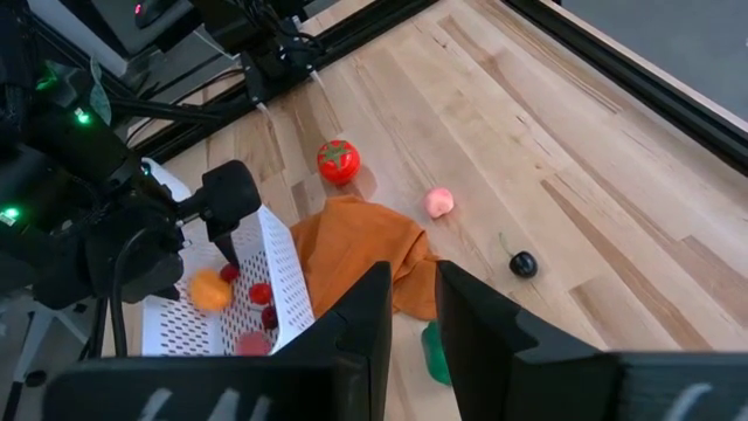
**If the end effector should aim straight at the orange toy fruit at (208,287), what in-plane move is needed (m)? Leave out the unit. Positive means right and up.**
[-0.208, -0.176]

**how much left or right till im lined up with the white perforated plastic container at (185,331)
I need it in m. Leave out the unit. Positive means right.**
-0.224

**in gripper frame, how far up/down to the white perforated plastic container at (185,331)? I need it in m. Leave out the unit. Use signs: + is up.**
-0.210

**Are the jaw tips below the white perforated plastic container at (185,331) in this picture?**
No

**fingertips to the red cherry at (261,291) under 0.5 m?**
Yes

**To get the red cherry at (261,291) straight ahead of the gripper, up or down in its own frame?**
down

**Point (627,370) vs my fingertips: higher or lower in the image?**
Lower

